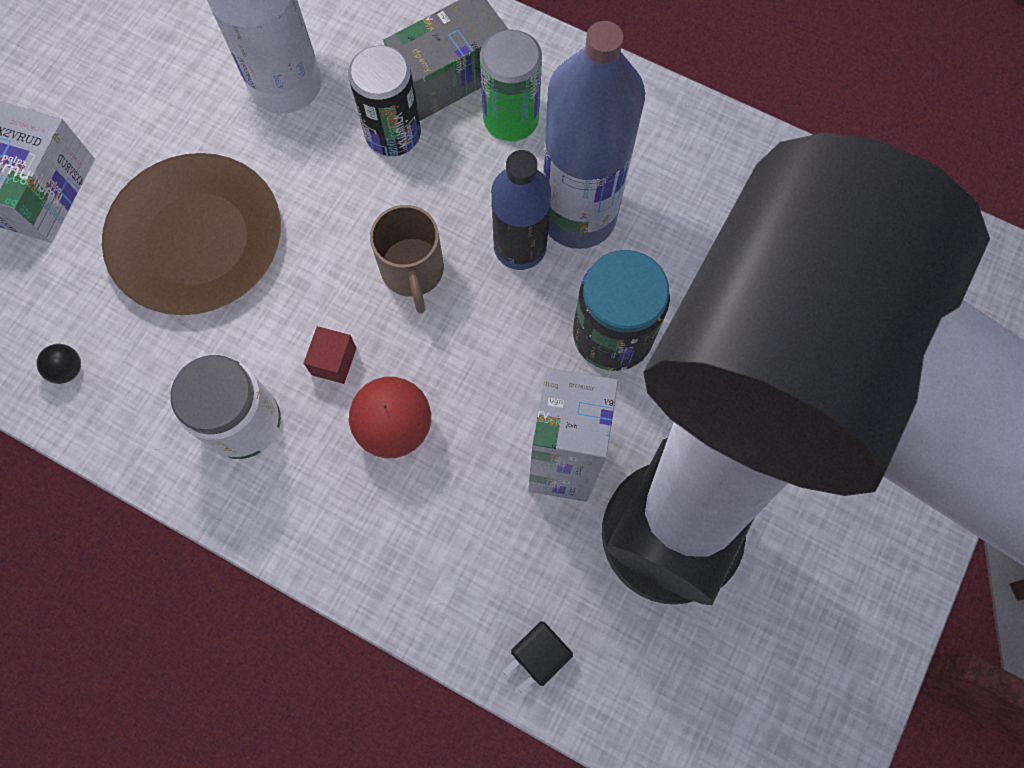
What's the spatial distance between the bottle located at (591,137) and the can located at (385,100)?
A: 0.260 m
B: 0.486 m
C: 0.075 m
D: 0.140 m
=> A
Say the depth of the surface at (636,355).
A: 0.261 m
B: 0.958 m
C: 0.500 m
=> B
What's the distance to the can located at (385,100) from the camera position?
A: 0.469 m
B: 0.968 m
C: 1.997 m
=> B
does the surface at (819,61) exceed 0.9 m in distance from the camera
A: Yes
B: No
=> A
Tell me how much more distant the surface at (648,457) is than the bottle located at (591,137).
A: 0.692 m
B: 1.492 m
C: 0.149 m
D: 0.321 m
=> C
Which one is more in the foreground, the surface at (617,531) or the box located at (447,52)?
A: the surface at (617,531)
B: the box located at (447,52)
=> A
